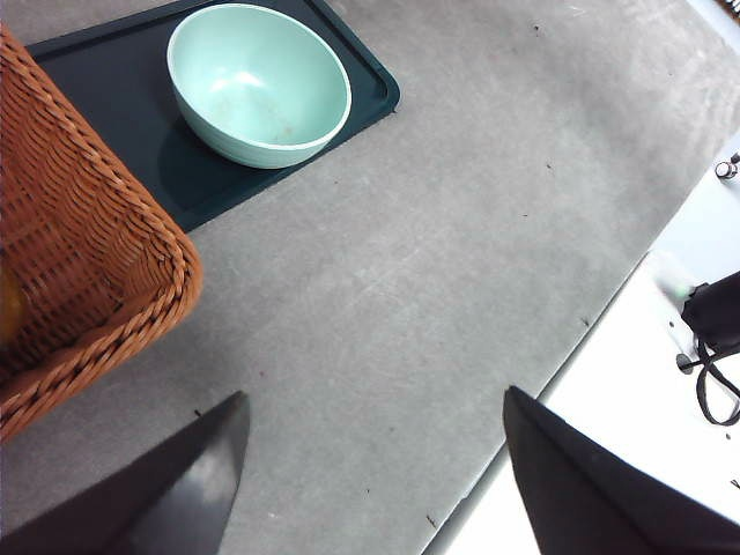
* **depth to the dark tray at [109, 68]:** 37.0 cm.
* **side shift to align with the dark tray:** 19.0 cm to the left.
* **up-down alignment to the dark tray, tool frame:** 7.9 cm up.
